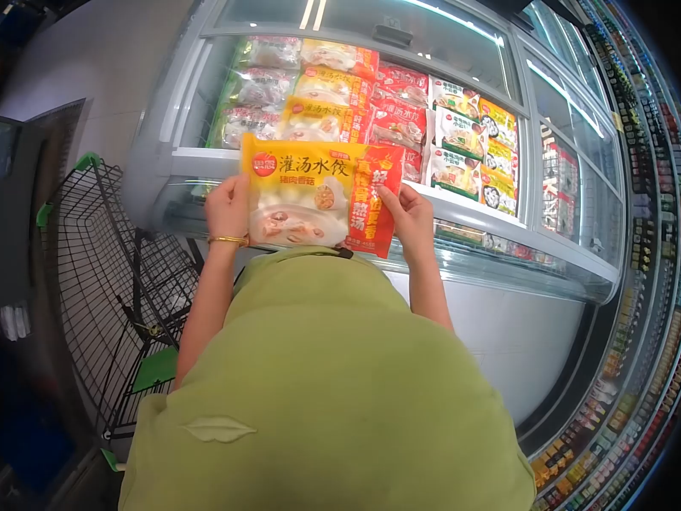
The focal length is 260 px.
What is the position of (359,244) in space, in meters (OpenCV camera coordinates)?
(0.030, -0.017, 0.409)

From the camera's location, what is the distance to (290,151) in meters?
0.343

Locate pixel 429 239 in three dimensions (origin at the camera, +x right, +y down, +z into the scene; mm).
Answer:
(126, -22, 354)

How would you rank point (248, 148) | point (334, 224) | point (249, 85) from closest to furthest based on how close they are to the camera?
point (248, 148), point (334, 224), point (249, 85)

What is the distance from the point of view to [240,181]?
35.3 centimetres

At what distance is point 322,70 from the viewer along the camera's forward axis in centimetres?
65.8

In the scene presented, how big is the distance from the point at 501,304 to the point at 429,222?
62.43 inches

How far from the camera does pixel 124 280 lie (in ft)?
2.506

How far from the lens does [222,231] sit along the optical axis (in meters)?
0.326

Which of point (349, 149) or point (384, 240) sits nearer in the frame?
point (349, 149)

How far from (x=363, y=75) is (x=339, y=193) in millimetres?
573

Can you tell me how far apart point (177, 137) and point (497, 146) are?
112.4 centimetres

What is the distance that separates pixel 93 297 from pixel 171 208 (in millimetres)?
541

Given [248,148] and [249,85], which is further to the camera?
[249,85]

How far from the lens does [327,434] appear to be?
124 mm

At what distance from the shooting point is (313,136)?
620 mm

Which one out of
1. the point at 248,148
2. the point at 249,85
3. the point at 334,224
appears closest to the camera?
the point at 248,148

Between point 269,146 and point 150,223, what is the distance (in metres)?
0.310

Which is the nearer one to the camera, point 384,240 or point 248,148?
point 248,148

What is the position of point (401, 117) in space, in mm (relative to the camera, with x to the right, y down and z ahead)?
(223, -478, 800)

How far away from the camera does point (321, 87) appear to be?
0.668m

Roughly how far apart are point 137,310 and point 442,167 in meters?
1.286

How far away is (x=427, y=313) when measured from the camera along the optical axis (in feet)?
1.184
